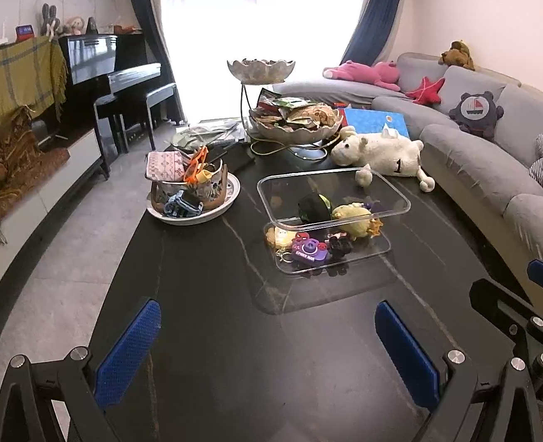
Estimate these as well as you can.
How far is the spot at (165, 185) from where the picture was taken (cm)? 47.8 centimetres
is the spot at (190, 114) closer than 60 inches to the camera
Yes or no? no
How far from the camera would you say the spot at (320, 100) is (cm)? 182.0 centimetres
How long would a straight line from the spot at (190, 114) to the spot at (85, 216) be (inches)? 71.0 inches
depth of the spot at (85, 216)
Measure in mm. 1208 millimetres
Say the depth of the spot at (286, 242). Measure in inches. 16.8 inches
